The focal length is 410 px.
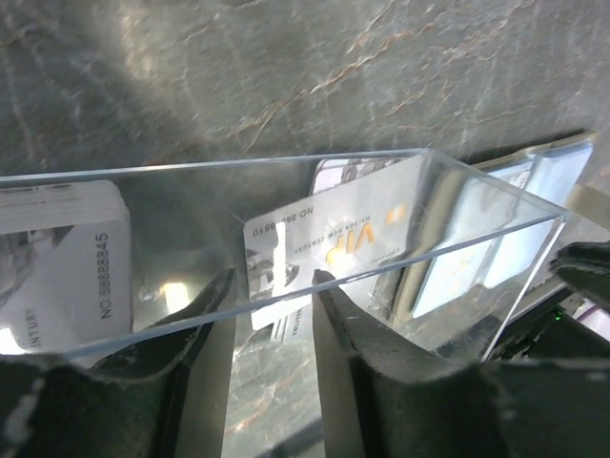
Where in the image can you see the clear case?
[184,211]

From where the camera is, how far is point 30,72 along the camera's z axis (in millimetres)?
88

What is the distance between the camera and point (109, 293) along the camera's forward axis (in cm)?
10.2

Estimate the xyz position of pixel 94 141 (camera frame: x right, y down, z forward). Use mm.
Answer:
(-54, -23, 103)

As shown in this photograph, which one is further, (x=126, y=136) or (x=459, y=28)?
(x=459, y=28)

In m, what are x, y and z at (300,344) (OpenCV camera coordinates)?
(-0.003, 0.059, 0.212)

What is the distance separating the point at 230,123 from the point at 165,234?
41 millimetres

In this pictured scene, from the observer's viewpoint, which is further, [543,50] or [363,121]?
[543,50]

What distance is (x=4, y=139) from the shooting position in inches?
3.57

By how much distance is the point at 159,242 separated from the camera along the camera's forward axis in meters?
0.130

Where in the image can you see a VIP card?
[335, 239]

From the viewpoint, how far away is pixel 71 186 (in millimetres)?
102

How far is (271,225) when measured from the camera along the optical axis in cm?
15.5

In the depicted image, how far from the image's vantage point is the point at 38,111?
0.092 metres

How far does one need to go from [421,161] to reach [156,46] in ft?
0.419

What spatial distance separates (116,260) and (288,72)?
0.244 ft

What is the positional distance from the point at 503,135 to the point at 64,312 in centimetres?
21.6

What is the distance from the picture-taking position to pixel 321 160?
15.4cm

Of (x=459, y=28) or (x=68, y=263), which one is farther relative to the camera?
(x=459, y=28)
